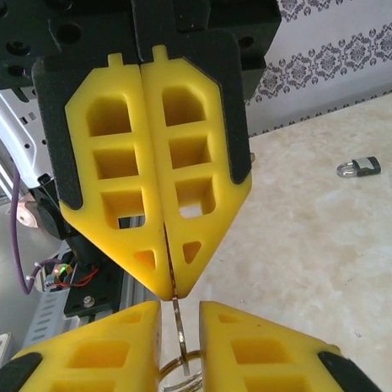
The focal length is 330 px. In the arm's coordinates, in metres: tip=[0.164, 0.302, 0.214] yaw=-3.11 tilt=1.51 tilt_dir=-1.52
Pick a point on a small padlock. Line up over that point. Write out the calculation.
Small padlock: pixel (357, 166)
Spot straight below the gripper: (181, 318)
Error right in the image ≈ 0.198 m
Error up in the image ≈ 0.339 m
Image right, in the arm's axes = (cos(yaw), sin(yaw)) = (cos(-3.11), sin(-3.11)) = (-1.000, -0.032)
Image up, in the arm's axes = (-sin(yaw), cos(yaw)) = (0.032, -1.000)
Move = error right × image right + error up × image up = 0.198 × (-1.000, -0.032) + 0.339 × (0.032, -1.000) = (-0.187, -0.345) m
Target = tip + move = (0.164, 0.302) + (-0.187, -0.345) = (-0.023, -0.043) m
Distance to move = √((-0.187)² + (-0.345)²) = 0.392 m
Already lined up (within 0.02 m)? 0.392 ≥ 0.02, so no
